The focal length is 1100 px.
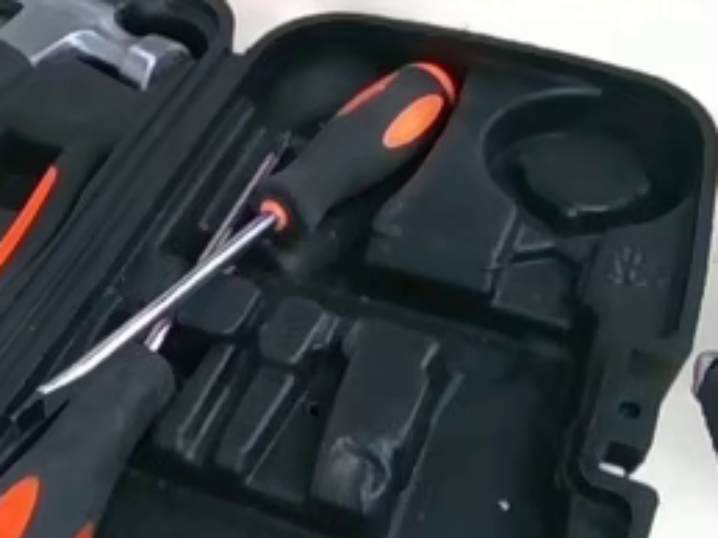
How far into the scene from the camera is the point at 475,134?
30.8 centimetres

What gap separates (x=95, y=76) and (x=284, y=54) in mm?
57

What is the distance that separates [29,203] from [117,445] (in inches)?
3.27

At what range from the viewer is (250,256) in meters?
0.280

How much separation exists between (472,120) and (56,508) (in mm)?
160

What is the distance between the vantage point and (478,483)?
0.244 metres

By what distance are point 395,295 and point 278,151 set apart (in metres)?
0.056

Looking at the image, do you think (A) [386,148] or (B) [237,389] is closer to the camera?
(B) [237,389]

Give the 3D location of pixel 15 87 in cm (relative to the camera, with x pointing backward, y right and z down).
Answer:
(-32.1, -10.2, -5.4)

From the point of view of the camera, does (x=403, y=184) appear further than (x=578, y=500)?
Yes

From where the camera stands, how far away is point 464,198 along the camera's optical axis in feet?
0.954

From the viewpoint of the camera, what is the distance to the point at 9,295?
26.0 centimetres

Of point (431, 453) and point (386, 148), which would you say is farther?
point (386, 148)

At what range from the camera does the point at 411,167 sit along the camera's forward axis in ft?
1.019

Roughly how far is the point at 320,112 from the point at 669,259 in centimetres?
10.7

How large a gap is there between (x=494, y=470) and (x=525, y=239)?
0.218 ft

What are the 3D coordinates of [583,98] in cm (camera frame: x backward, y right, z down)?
(-32.2, 6.3, -4.8)

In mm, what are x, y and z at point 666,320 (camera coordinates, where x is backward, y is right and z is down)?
(-264, 71, 12)

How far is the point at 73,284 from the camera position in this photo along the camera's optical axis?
26.0 centimetres

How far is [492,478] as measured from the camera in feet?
0.803

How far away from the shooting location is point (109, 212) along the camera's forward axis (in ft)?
0.915
